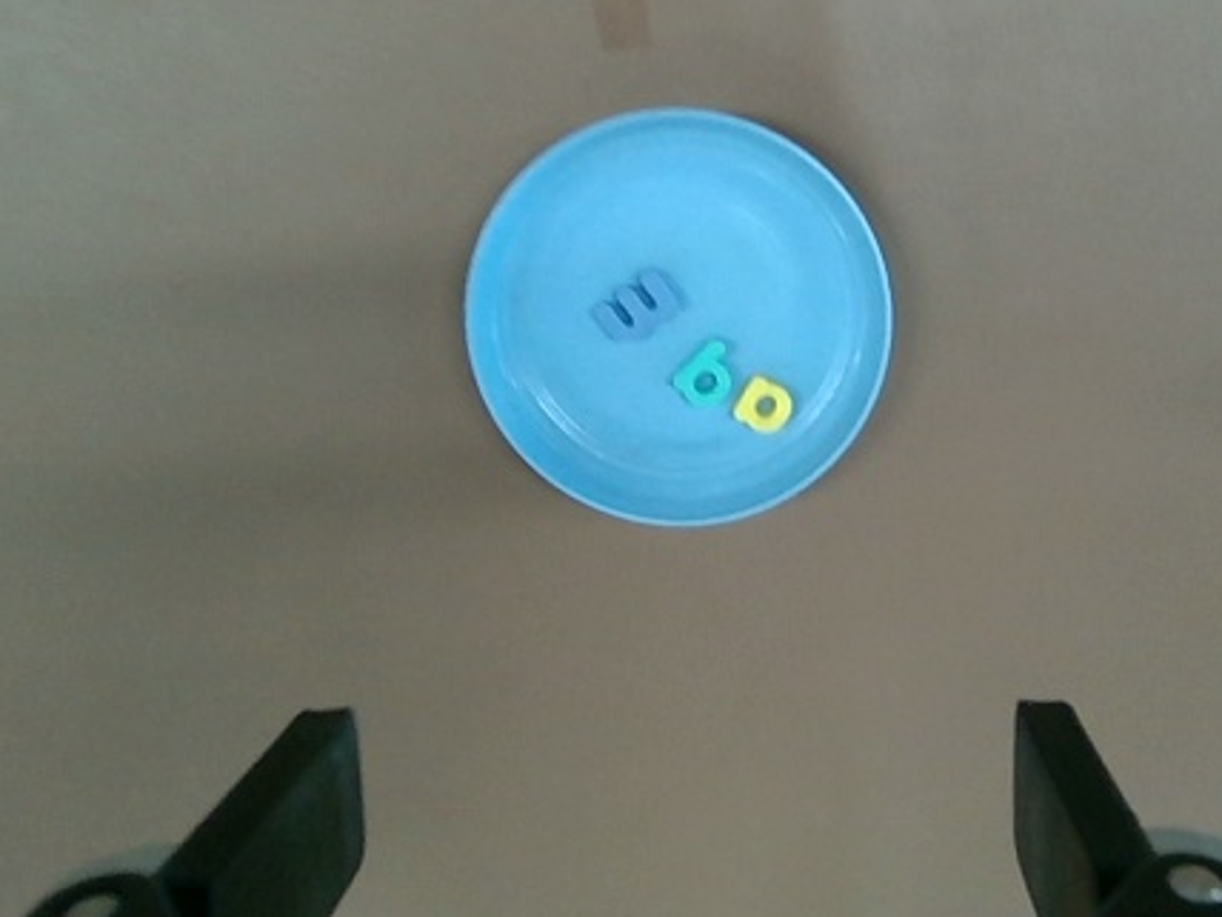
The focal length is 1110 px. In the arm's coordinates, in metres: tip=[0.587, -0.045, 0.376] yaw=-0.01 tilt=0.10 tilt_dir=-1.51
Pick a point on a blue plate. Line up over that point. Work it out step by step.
Blue plate: pixel (680, 301)
Spot straight below the gripper: (735, 288)
Offset right in the image ~ -0.027 m
Offset up in the image ~ -0.005 m
Image right, in the arm's axes = (cos(yaw), sin(yaw)) = (cos(-0.01), sin(-0.01)) = (1.000, -0.010)
Image up, in the arm's axes = (-sin(yaw), cos(yaw)) = (0.010, 1.000)
Move = offset right * image right + offset up * image up = -0.027 * (1.000, -0.010) + (-0.005) * (0.010, 1.000) = (-0.027, -0.005) m
New position = tip + move = (0.587, -0.045) + (-0.027, -0.005) = (0.560, -0.050) m
Distance to move = sqrt((-0.027)**2 + (-0.005)**2) = 0.027 m
Lined up before the move (within 0.02 m)? 0.027 >= 0.02, so no
